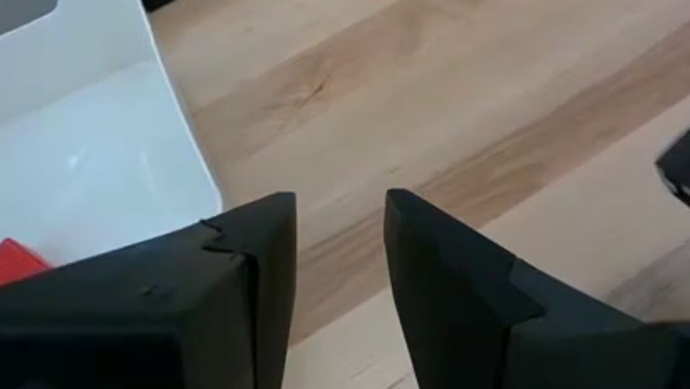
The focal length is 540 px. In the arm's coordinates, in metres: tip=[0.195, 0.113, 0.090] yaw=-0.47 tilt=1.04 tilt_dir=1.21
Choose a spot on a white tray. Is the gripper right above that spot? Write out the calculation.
White tray: at (0, 151)
Going straight down, the gripper lands at: (370, 364)
Error right in the picture ≈ -0.188 m
Error up in the picture ≈ 0.116 m
Picture right, in the arm's axes = (cos(yaw), sin(yaw)) = (cos(-0.47), sin(-0.47)) = (0.892, -0.453)
Picture up, in the arm's axes = (-sin(yaw), cos(yaw)) = (0.453, 0.892)
Move = error right × picture right + error up × picture up = -0.188 × (0.892, -0.453) + 0.116 × (0.453, 0.892) = (-0.115, 0.189) m
New position = tip + move = (0.195, 0.113) + (-0.115, 0.189) = (0.080, 0.302) m
Distance to move = √((-0.115)² + 0.189²) = 0.221 m
Lined up (within 0.02 m)? 0.221 ≥ 0.02, so no
